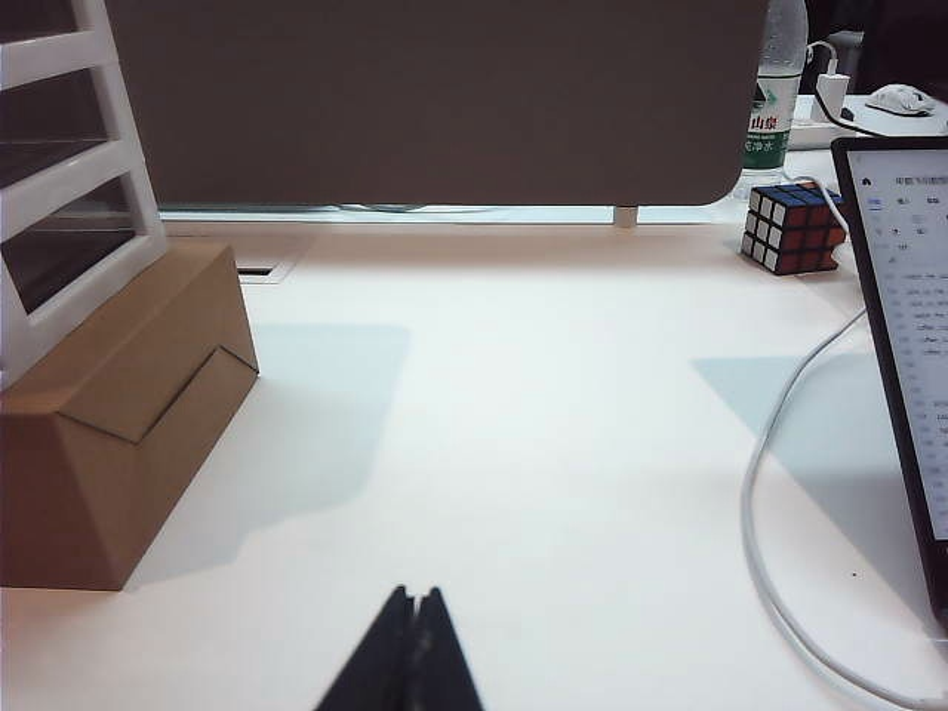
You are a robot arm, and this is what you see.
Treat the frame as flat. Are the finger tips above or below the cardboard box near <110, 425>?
below
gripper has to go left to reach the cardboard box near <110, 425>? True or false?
true
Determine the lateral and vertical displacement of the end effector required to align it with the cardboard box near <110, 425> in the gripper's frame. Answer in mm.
left 148 / down 90
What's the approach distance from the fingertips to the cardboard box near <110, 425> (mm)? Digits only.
157
